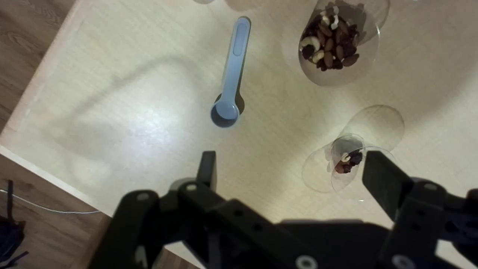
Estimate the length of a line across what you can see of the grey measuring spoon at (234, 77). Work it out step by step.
Physical span ≈ 14.5 cm
Edges: (221, 127), (250, 21)
Span in the image = sqrt((250 - 221)^2 + (127 - 21)^2) = 110 px
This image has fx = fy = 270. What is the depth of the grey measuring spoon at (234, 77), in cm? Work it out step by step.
Distance from the camera = focal length * physical span / span in the image = 270 * 14.5 / 110 = 35.6 cm
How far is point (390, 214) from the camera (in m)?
0.13
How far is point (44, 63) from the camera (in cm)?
37.0
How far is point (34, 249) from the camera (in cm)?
160.3
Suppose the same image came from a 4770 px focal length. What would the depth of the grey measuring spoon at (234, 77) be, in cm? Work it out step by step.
Distance from the camera = focal length * physical span / span in the image = 4770 * 14.5 / 110 = 628.8 cm
